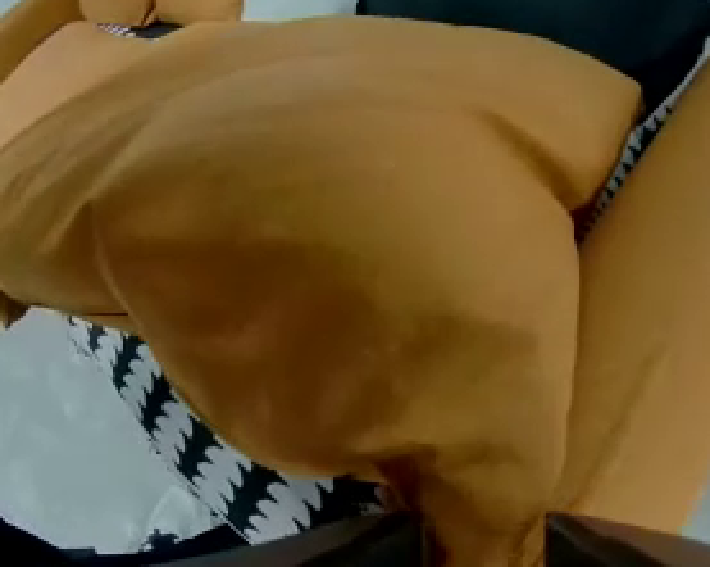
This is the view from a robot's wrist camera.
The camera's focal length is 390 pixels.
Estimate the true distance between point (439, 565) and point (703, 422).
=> 4.4 inches
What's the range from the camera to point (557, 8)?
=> 12.9 inches
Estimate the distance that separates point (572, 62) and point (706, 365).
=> 8.1 inches
